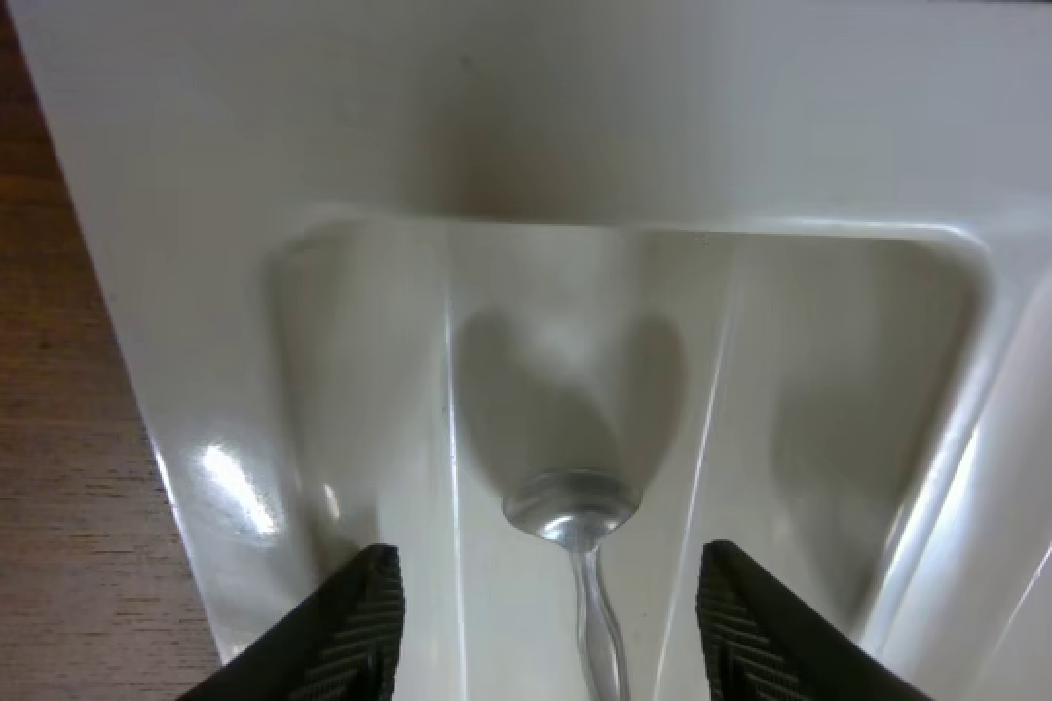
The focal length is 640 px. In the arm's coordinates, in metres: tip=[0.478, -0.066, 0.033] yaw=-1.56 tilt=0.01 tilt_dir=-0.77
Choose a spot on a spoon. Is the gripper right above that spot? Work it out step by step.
Spoon: at (567, 505)
Spot straight below the gripper: (550, 435)
Gap right in the picture ≈ 0.004 m
Gap up in the picture ≈ -0.015 m
Picture right, in the arm's axes = (cos(yaw), sin(yaw)) = (cos(-1.56), sin(-1.56)) = (0.011, -1.000)
Picture up, in the arm's axes = (-sin(yaw), cos(yaw)) = (1.000, 0.011)
Move = gap right × picture right + gap up × picture up = 0.004 × (0.011, -1.000) + (-0.015) × (1.000, 0.011) = (-0.015, -0.004) m
New position = tip + move = (0.478, -0.066) + (-0.015, -0.004) = (0.463, -0.070) m
Distance to move = √((-0.015)² + (-0.004)²) = 0.016 m
Lined up (within 0.02 m)? 0.016 < 0.02, so yes
